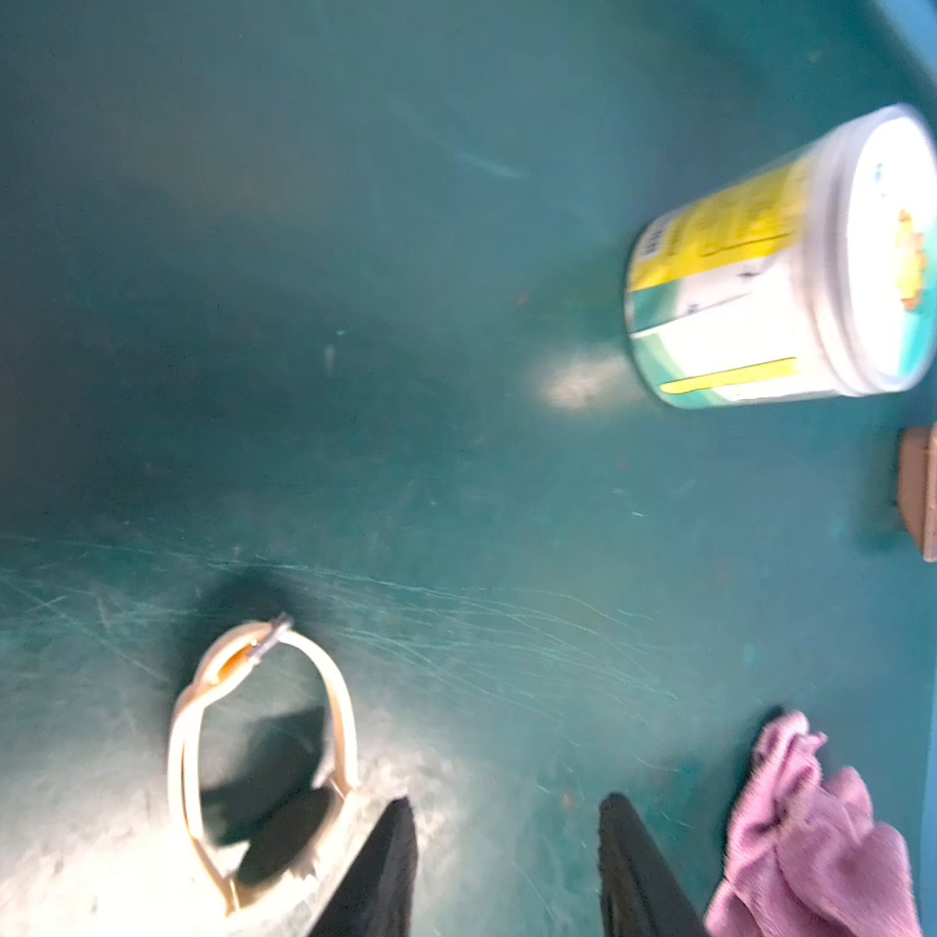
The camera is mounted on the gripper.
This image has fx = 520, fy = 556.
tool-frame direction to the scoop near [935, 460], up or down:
down
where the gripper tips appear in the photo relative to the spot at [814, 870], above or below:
above
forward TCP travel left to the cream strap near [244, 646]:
4.6 cm
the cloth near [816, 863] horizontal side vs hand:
right
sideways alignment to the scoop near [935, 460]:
right 32.0 cm
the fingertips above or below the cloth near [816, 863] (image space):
above
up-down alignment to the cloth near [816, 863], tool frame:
down 20.1 cm
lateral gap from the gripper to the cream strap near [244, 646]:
left 6.9 cm
